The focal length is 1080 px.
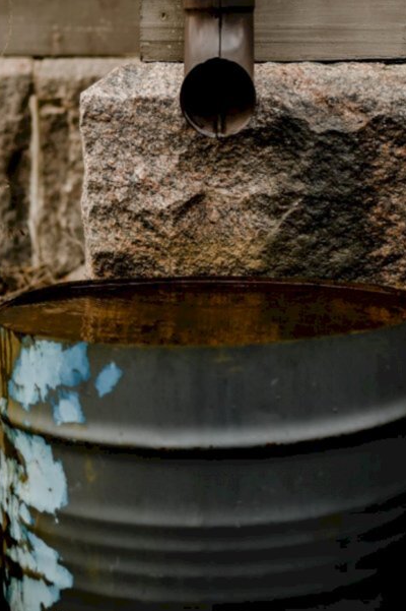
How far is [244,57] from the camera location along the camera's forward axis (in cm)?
283

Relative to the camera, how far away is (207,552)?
213 centimetres

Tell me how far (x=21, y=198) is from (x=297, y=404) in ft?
10.7

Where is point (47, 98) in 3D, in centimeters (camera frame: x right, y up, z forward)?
(-73, 97, 500)

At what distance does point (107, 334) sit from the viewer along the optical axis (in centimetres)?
233

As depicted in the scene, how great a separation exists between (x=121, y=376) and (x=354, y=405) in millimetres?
470

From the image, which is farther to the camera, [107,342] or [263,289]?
[263,289]

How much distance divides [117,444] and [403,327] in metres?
0.64

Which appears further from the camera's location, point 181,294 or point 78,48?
point 78,48

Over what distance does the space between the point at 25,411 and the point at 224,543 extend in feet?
1.63

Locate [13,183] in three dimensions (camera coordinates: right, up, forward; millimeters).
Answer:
(-901, 580, 5099)

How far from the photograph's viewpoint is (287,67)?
3028 mm

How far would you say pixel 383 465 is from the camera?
7.34 feet

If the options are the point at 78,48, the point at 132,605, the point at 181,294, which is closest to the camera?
the point at 132,605

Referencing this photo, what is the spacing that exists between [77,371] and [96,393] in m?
0.06

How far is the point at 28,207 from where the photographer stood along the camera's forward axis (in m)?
5.13

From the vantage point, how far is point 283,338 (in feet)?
7.45

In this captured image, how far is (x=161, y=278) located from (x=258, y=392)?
0.75 metres

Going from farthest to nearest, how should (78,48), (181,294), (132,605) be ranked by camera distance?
(78,48)
(181,294)
(132,605)

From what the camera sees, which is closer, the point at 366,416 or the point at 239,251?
the point at 366,416

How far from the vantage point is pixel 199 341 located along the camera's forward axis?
229 cm

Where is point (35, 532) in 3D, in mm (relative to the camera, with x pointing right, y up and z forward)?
(-353, -475, 2296)

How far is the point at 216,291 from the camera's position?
2745 millimetres
